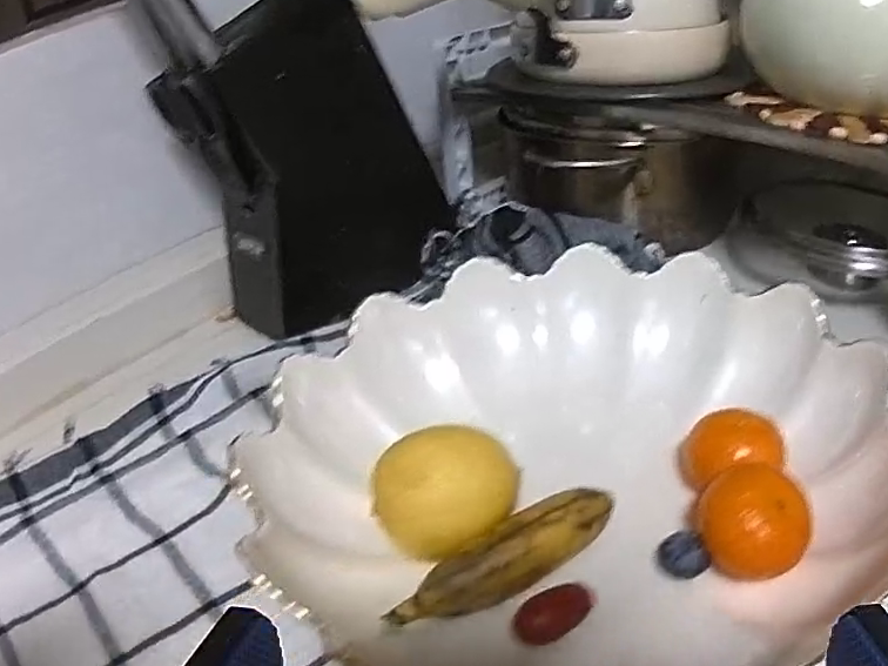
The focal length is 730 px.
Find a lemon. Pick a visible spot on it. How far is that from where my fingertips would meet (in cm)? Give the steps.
Where the fingertips would meet: pixel (559, 606), depth ~ 12.9 cm
Lemon: pixel (441, 482), depth ~ 28.0 cm
Ahead = object depth - fingertip depth = 28.0 - 12.9 = 15.1 cm
Right of the fingertips ~ -4.5 cm
Down from the fingertips ~ -0.7 cm
Straight-line distance = sqrt(ahead**2 + right**2 + down**2) = sqrt(15.1**2 + (-4.5)**2 + (-0.7)**2) = 15.8 cm
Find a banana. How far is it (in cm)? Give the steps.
Position in the image: (545, 535)
Opposite edges: (409, 623), (607, 494)
Span in the image = sqrt((607 - 409)**2 + (623 - 494)**2) = 236 px
Physical span ~ 9.6 cm
Distance from the camera = focal length * physical span / span in the image = 730 * 9.6 / 236 = 29.7 cm
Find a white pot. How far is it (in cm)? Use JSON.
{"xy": [846, 15], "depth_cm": 37.6}
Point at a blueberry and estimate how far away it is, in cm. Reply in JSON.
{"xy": [683, 556], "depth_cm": 28.7}
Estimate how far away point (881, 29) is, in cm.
37.2
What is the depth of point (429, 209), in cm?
50.8
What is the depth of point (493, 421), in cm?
38.0
